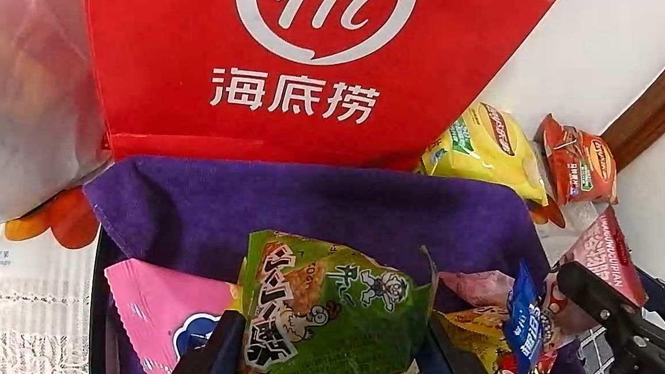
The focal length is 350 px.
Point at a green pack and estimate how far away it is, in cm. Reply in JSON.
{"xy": [330, 323], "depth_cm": 9.9}
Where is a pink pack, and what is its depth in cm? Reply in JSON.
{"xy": [164, 318], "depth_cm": 12.8}
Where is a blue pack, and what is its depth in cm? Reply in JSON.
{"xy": [528, 329], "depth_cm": 17.1}
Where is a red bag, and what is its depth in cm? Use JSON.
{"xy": [325, 2], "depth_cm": 13.8}
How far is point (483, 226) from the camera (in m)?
0.293
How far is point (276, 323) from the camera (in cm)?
10.1
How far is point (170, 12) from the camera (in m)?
0.126
